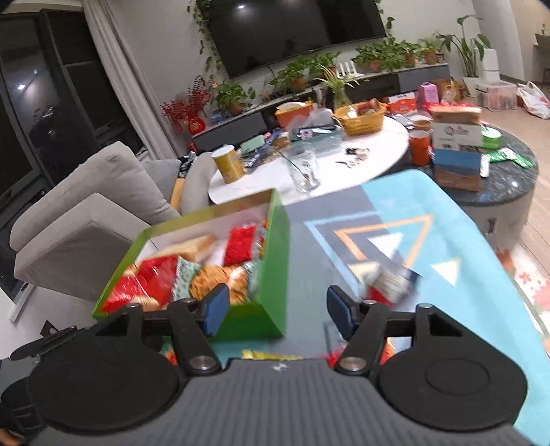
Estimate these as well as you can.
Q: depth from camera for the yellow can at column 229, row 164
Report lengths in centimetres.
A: 85.2 centimetres
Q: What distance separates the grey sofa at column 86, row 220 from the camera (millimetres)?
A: 404 millimetres
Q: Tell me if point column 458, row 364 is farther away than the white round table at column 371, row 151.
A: No
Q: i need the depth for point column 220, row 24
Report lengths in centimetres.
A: 171.1 centimetres
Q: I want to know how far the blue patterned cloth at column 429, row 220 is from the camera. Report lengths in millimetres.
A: 296 millimetres
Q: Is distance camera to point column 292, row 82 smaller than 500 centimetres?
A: Yes
